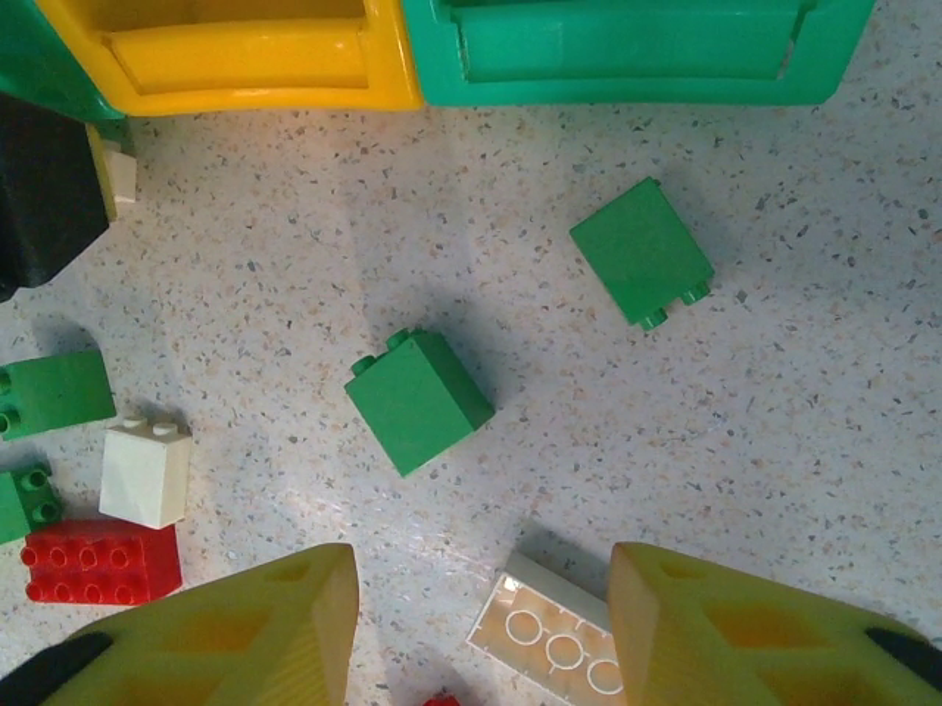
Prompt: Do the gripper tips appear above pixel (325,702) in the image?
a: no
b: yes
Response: b

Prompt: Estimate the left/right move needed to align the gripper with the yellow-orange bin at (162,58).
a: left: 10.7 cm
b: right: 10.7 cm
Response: a

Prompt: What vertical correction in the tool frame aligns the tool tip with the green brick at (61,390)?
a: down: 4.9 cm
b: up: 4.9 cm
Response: a

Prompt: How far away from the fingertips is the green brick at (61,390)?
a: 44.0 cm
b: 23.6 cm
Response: b

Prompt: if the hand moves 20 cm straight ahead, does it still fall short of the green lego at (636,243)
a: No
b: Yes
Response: a

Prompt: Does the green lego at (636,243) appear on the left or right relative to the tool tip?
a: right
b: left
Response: a

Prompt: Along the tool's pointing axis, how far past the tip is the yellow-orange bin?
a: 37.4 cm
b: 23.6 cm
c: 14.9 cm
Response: c

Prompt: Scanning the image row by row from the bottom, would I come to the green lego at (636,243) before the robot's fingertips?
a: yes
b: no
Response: b

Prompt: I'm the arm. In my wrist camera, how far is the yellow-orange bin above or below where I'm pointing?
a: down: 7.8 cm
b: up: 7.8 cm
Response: b

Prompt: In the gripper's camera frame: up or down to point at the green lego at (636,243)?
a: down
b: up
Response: b

